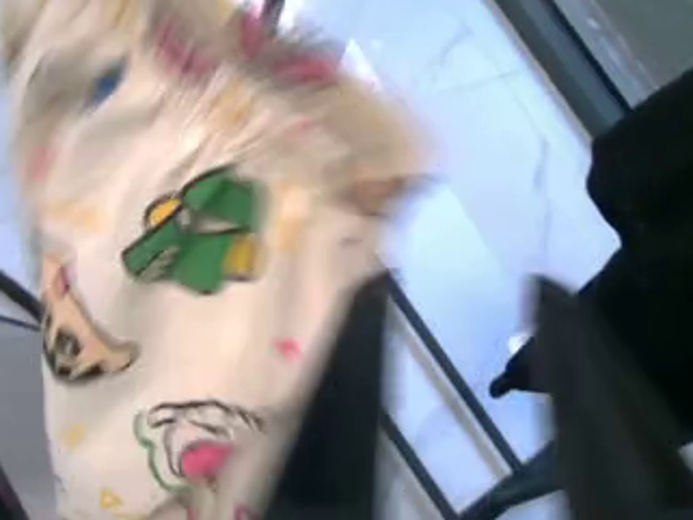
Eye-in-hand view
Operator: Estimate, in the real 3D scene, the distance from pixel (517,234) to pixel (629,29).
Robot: Around 0.51 metres.
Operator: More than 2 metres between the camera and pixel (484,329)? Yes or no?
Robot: No.
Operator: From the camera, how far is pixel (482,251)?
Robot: Around 1.22 metres.
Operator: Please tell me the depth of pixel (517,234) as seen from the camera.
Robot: Around 1.26 metres.
